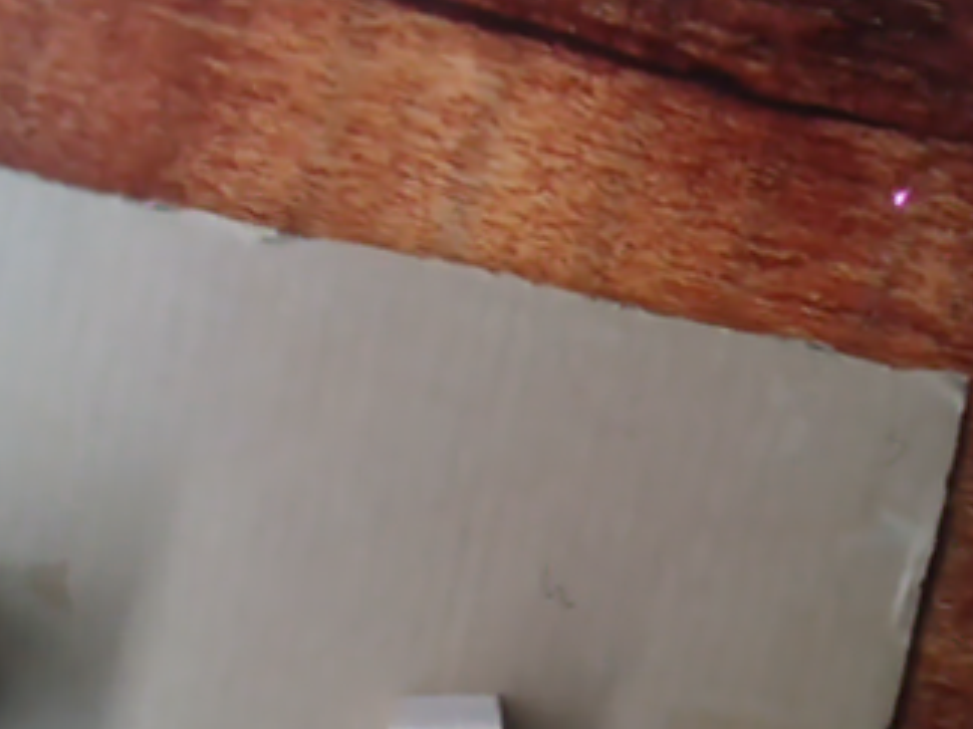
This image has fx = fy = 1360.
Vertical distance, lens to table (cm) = 37.4
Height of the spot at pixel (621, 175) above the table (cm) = 0.0
